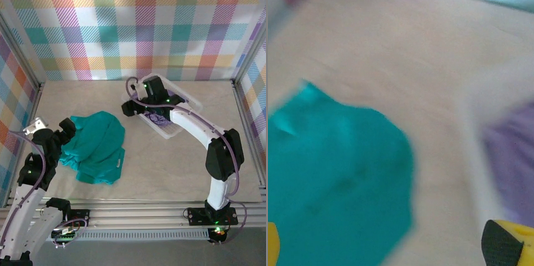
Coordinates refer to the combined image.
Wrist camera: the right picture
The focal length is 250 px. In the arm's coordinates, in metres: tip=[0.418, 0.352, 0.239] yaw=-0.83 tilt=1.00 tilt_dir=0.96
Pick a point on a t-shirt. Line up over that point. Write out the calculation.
T-shirt: pixel (318, 191)
Spot straight below the gripper: (441, 261)
Offset right in the picture ≈ -0.151 m
Offset up in the picture ≈ 0.090 m
Picture right, in the arm's axes = (cos(yaw), sin(yaw)) = (cos(-0.83), sin(-0.83)) = (0.675, -0.738)
Picture up, in the arm's axes = (-sin(yaw), cos(yaw)) = (0.738, 0.675)
Move = offset right × picture right + offset up × picture up = -0.151 × (0.675, -0.738) + 0.090 × (0.738, 0.675) = (-0.036, 0.172) m
Goal = tip + move = (0.418, 0.352) + (-0.036, 0.172) = (0.382, 0.524) m
Distance to move = √((-0.036)² + 0.172²) = 0.176 m
Already lined up (within 0.02 m)? 0.176 ≥ 0.02, so no
